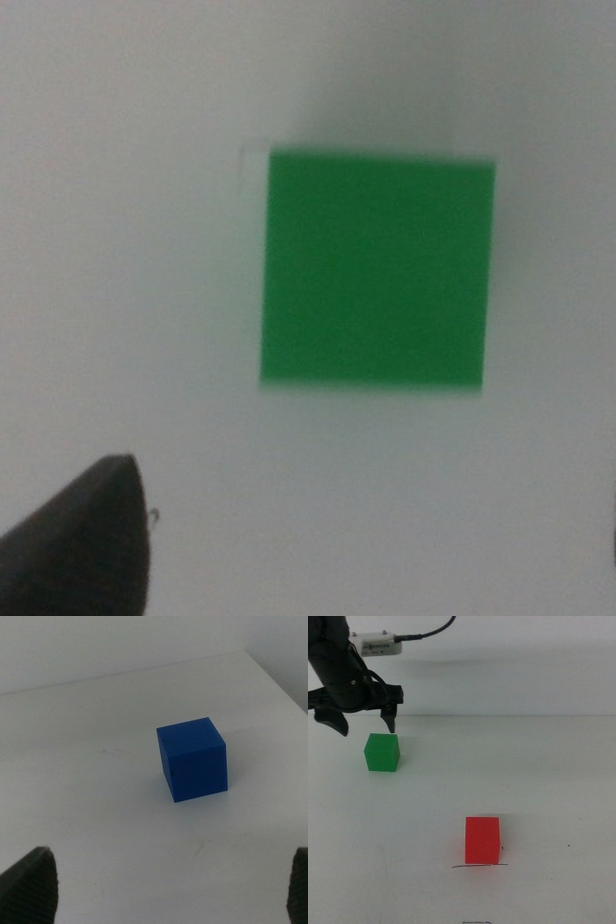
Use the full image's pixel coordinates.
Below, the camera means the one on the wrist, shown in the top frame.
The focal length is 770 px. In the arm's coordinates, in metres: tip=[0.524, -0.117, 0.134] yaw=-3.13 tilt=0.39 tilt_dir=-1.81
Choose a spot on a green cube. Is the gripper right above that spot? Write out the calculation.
Green cube: at (377, 271)
Spot straight below the gripper: (350, 412)
Error right in the image ≈ 0.002 m
Error up in the image ≈ 0.037 m
Image right, in the arm's axes = (cos(yaw), sin(yaw)) = (cos(-3.13), sin(-3.13)) = (-1.000, -0.012)
Image up, in the arm's axes = (-sin(yaw), cos(yaw)) = (0.012, -1.000)
Move = error right × image right + error up × image up = 0.002 × (-1.000, -0.012) + 0.037 × (0.012, -1.000) = (-0.002, -0.037) m
New position = tip + move = (0.524, -0.117) + (-0.002, -0.037) = (0.522, -0.154) m
Length of the move = √((-0.002)² + (-0.037)²) = 0.037 m
Lined up (within 0.02 m)? 0.037 ≥ 0.02, so no
